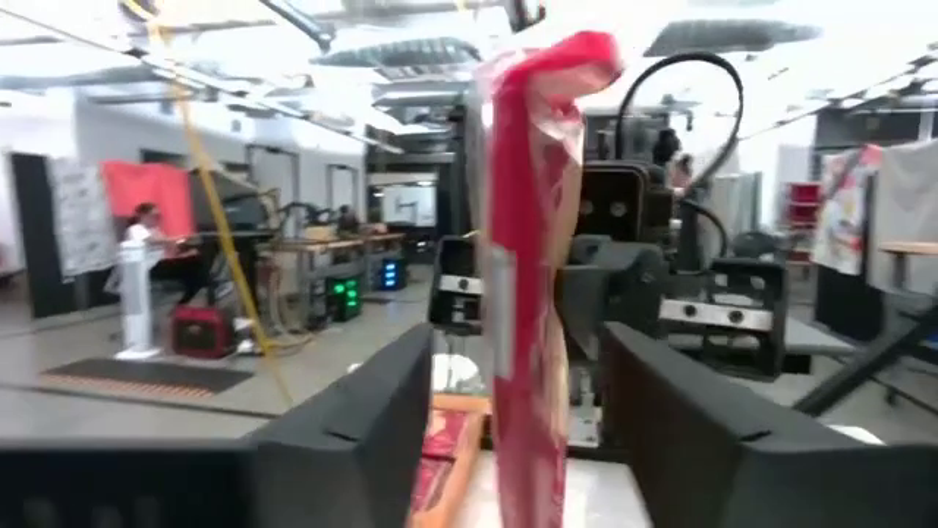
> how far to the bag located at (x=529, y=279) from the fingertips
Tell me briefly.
My estimate: 2.0 centimeters.
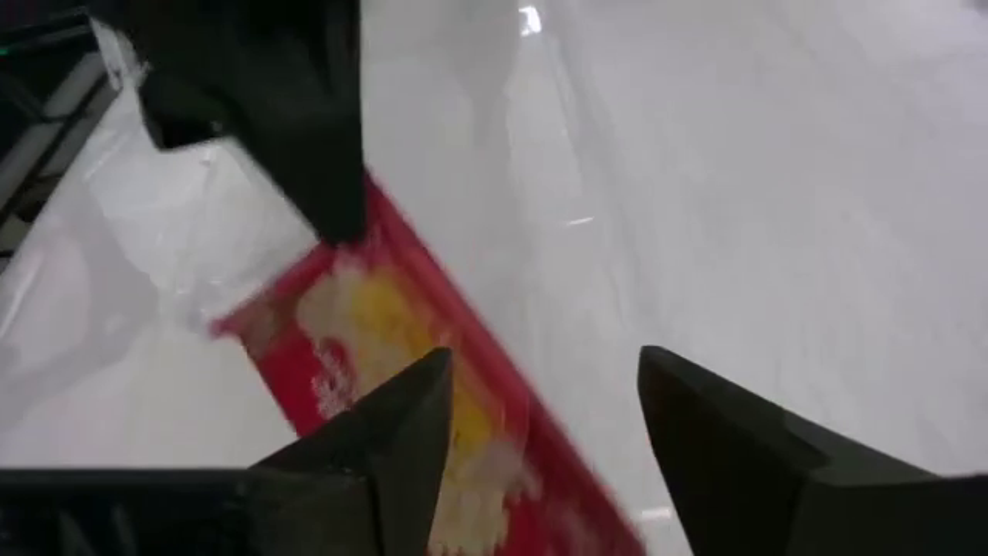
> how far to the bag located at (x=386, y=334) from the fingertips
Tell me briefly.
My estimate: 6.8 centimeters.
